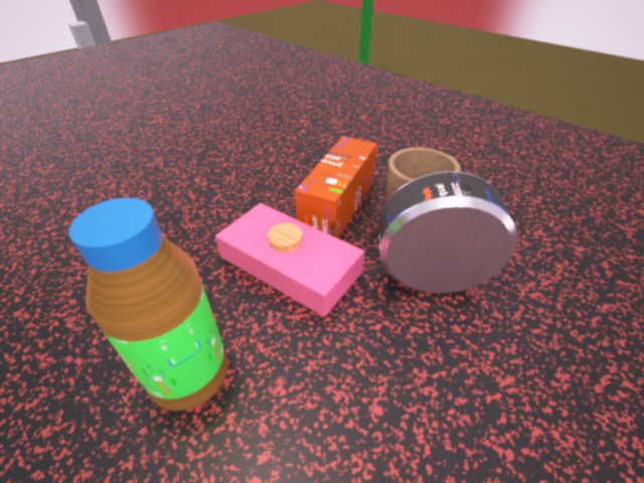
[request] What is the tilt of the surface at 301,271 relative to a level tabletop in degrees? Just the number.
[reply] 0
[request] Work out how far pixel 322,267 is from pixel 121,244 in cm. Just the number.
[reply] 14.2
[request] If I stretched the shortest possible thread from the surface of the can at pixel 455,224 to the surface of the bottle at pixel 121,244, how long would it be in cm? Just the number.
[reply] 11.2
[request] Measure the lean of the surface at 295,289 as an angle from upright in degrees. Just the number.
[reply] 0
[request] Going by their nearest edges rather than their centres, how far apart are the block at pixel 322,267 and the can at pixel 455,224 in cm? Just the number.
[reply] 1.3
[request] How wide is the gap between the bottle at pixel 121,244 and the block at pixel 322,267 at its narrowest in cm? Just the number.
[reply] 5.6
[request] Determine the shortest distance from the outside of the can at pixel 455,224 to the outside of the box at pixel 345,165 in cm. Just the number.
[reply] 3.7
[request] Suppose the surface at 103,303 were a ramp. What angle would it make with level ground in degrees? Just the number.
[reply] 65
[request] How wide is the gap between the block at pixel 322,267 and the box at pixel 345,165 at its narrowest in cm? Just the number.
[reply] 0.7
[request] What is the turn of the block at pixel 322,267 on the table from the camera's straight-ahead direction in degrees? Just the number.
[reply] 55
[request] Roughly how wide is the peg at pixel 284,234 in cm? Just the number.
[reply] 2.6
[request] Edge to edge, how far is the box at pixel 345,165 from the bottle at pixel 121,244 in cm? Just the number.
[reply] 11.7
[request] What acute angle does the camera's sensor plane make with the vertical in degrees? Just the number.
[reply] 43
